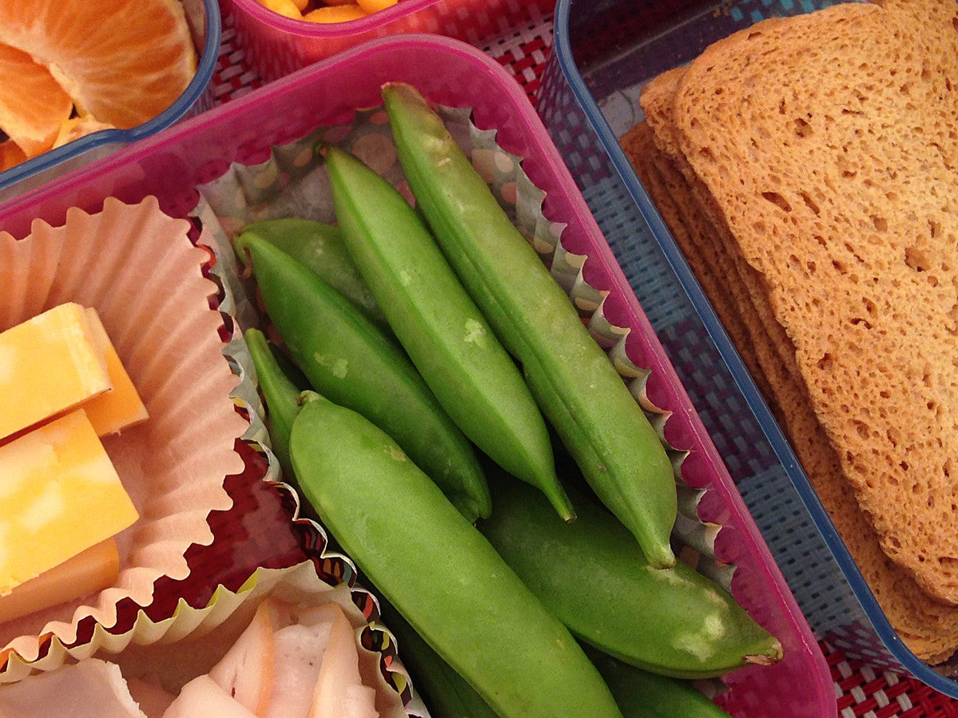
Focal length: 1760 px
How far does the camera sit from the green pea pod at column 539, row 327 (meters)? 0.24 meters
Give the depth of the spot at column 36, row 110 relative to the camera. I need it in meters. 0.26 meters
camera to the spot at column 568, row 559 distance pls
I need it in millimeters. 242 millimeters
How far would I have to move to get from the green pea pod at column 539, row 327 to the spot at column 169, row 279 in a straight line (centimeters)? 5 centimeters
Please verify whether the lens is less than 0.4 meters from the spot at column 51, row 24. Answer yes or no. yes
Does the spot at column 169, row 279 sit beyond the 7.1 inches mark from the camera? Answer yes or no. yes
